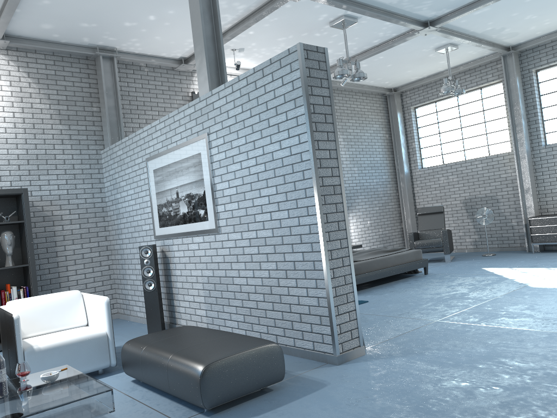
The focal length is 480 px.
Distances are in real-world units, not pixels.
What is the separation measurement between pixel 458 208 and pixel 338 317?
790 centimetres

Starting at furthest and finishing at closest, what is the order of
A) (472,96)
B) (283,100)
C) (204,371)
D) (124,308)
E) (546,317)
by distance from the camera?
(472,96), (124,308), (546,317), (283,100), (204,371)

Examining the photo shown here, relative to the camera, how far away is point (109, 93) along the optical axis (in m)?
7.17

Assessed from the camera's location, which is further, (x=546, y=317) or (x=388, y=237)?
(x=388, y=237)

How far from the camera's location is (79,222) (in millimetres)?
6932

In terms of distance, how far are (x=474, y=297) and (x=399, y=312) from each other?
3.37ft

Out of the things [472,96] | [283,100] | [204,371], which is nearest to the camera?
[204,371]

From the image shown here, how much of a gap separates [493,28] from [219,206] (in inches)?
248

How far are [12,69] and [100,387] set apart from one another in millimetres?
5425

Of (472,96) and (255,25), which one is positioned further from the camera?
(472,96)

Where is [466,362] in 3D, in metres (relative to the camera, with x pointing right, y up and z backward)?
(1.33, -1.08, -3.40)

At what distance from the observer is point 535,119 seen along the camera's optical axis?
9356 mm

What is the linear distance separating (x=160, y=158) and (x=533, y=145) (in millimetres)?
7410

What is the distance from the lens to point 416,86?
1111 cm

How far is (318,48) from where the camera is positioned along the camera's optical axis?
12.7 ft

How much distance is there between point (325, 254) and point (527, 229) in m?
7.27

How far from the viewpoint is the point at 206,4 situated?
5028mm

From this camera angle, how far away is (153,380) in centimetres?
342

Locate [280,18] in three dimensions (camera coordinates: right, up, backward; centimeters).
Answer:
(3, 270, -683)

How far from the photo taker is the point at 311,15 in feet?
22.5

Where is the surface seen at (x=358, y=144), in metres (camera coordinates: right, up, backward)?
(1.81, 1.46, -10.93)

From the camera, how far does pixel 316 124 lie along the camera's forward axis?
12.4ft

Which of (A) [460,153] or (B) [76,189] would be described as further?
(A) [460,153]
